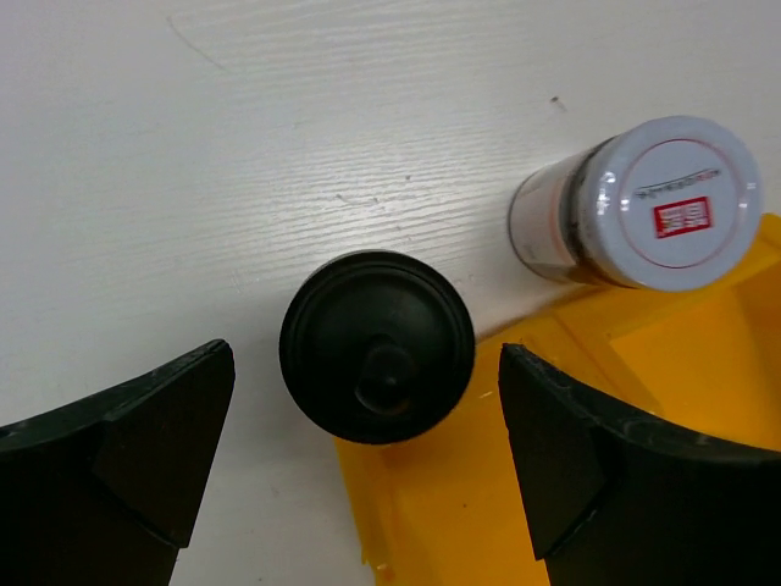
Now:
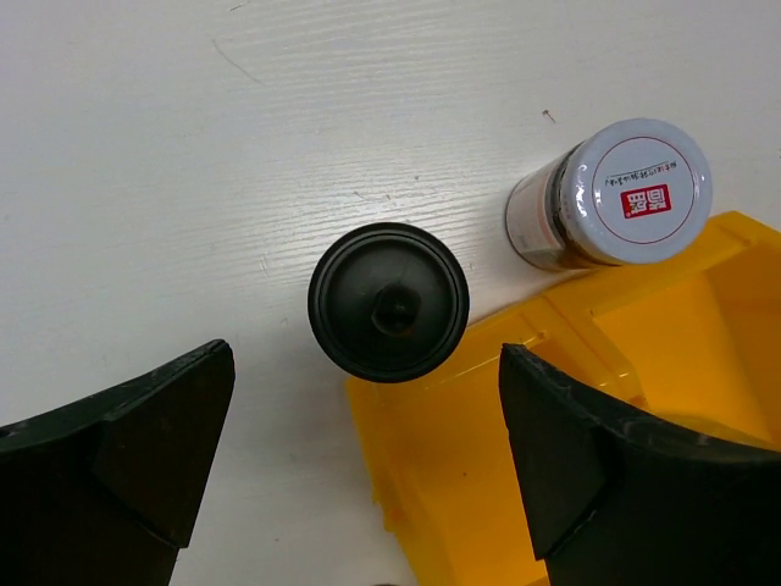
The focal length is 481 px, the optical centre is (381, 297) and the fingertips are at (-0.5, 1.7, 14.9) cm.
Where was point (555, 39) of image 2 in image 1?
[567, 12]
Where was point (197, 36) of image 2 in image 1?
[148, 13]
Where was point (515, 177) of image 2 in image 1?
[520, 175]
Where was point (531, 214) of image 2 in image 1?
[541, 223]
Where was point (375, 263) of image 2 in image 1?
[362, 304]
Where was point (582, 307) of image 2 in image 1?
[598, 329]
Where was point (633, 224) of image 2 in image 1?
[666, 244]
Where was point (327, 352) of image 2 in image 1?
[305, 409]
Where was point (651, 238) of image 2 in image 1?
[685, 262]
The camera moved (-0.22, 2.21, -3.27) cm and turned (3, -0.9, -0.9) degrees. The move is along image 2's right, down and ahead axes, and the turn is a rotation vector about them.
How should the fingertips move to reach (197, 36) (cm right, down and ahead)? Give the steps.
Same point in image 1: (148, 13)
Lens distortion: small
Without the rotation = (148, 13) rotated by (-3, 0.9, 0.9) degrees = (168, 44)
Disparity in x = 168 − 197 = -29 px
Pixels from centre = 168 − 381 = -213 px
Depth = (focal length × move right − pixels from centre × move ahead) ÷ disparity = (481 × (-0.22) − (-213) × (-3.27)) ÷ (-29) = (-105.82 − 696.51) ÷ (-29) = -802.33 ÷ (-29) = 27.7 cm
Right of the camera ≈ -10.8 cm
Down from the camera ≈ -15.3 cm
Offset = (right, down, depth) − fingertips = (-10.8, -15.3, 27.7) − (-0.5, 1.7, 14.9) = (-10.3, -17.0, 12.8) cm
Between the fingers? no
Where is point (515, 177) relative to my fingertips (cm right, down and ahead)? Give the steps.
Same point in image 1: (520, 175)
Lens distortion: small
Without the rotation = (520, 175) rotated by (-3, 0.9, 0.9) degrees = (528, 203)
Disparity in y = 203 − 177 = 26 px
Pixels from centre = 203 − 297 = -94 px
Depth = (focal length × move down − pixels from centre × move ahead) ÷ disparity = (481 × 2.21 − (-94) × (-3.27)) ÷ 26 = (1063.01 − 307.38) ÷ 26 = 755.63 ÷ 26 = 29.1 cm
Right of the camera = (x − centre x) × depth ÷ focal length = (515 − 381) × 29.1 ÷ 481 = 8.1 cm
Down from the camera = (y − centre y) × depth ÷ focal length = (177 − 297) × 29.1 ÷ 481 = -7.3 cm
Offset = (right, down, depth) − fingertips = (8.1, -7.3, 29.1) − (-0.5, 1.7, 14.9) = (8.6, -9.0, 14.2) cm
Between the fingers? no
